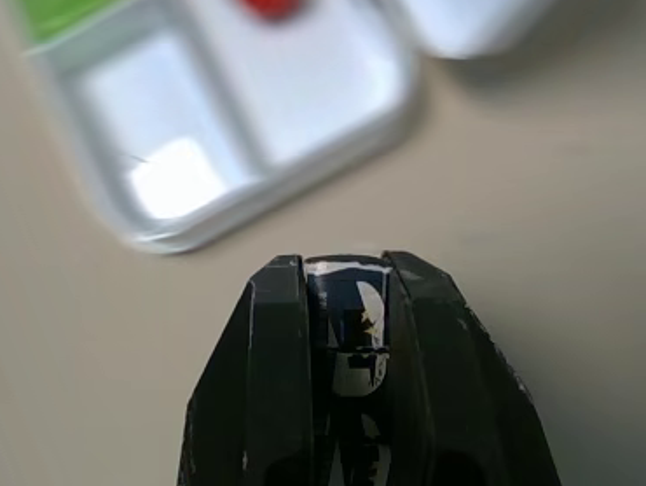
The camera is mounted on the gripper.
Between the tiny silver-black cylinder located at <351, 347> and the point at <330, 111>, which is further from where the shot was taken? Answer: the point at <330, 111>
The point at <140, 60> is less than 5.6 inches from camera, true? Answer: no
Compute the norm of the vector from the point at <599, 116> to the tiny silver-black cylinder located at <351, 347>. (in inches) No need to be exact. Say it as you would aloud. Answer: four inches
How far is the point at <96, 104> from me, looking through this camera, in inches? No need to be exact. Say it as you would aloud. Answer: seven inches
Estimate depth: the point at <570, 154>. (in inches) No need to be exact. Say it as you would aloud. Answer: seven inches
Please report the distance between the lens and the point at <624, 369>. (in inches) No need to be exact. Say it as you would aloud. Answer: seven inches
